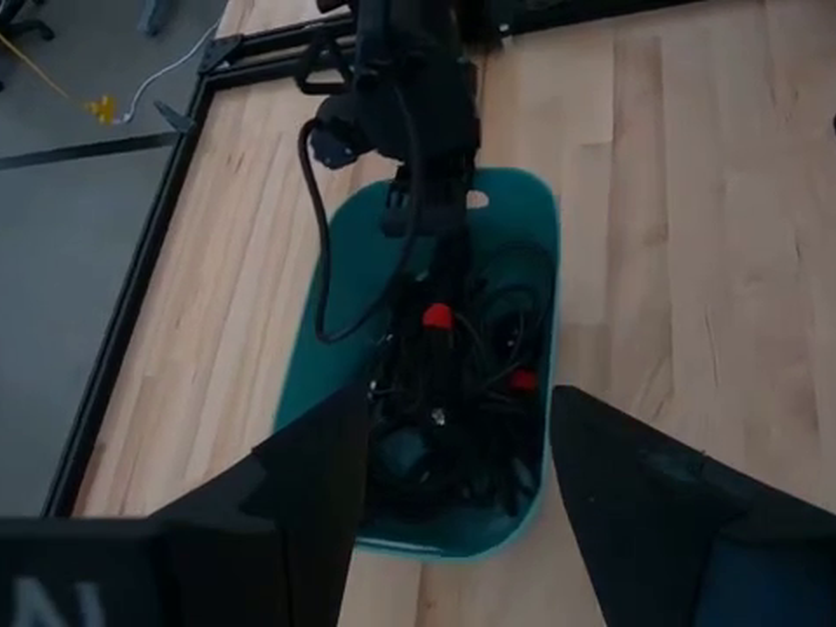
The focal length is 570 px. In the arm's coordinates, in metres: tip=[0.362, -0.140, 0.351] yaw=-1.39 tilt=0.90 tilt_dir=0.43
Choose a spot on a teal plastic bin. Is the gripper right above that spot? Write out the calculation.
Teal plastic bin: pixel (469, 532)
Going straight down, the gripper lands at: (579, 575)
Error right in the picture ≈ -0.065 m
Error up in the picture ≈ 0.024 m
Picture right, in the arm's axes = (cos(yaw), sin(yaw)) = (cos(-1.39), sin(-1.39)) = (0.180, -0.984)
Picture up, in the arm's axes = (-sin(yaw), cos(yaw)) = (0.984, 0.180)
Move = error right × picture right + error up × picture up = -0.065 × (0.180, -0.984) + 0.024 × (0.984, 0.180) = (0.012, 0.068) m
Goal = tip + move = (0.362, -0.140) + (0.012, 0.068) = (0.374, -0.072) m
Length of the move = √(0.012² + 0.068²) = 0.069 m
Lined up (within 0.02 m)? 0.069 ≥ 0.02, so no
